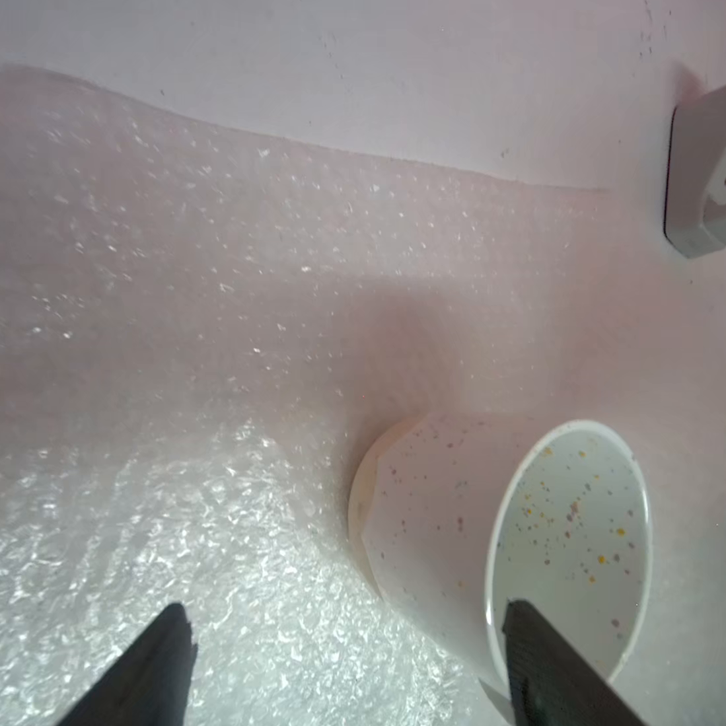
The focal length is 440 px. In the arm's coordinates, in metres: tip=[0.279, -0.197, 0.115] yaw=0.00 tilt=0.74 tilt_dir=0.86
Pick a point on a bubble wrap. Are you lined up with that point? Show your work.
Bubble wrap: pixel (169, 304)
Where the gripper would land if lowered vertically: (220, 528)
Gap right in the picture ≈ -0.021 m
Gap up in the picture ≈ 0.082 m
Picture right, in the arm's axes = (cos(yaw), sin(yaw)) = (cos(0.00), sin(0.00)) = (1.000, 0.000)
Picture up, in the arm's axes = (-sin(yaw), cos(yaw)) = (0.000, 1.000)
Move = gap right × picture right + gap up × picture up = -0.021 × (1.000, 0.000) + 0.082 × (0.000, 1.000) = (-0.021, 0.082) m
Target = tip + move = (0.279, -0.197) + (-0.021, 0.082) = (0.258, -0.115) m
Length of the move = √((-0.021)² + 0.082²) = 0.085 m
Lined up (within 0.02 m)? 0.085 ≥ 0.02, so no
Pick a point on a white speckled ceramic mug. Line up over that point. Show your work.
White speckled ceramic mug: pixel (495, 507)
Where the gripper would land if lowered vertically: (220, 528)
Gap right in the picture ≈ 0.058 m
Gap up in the picture ≈ 0.017 m
Picture right, in the arm's axes = (cos(yaw), sin(yaw)) = (cos(0.00), sin(0.00)) = (1.000, 0.000)
Picture up, in the arm's axes = (-sin(yaw), cos(yaw)) = (0.000, 1.000)
Move = gap right × picture right + gap up × picture up = 0.058 × (1.000, 0.000) + 0.017 × (0.000, 1.000) = (0.058, 0.017) m
Target = tip + move = (0.279, -0.197) + (0.058, 0.017) = (0.337, -0.180) m
Length of the move = √(0.058² + 0.017²) = 0.060 m
Lined up before moving (within 0.02 m)? 0.060 ≥ 0.02, so no
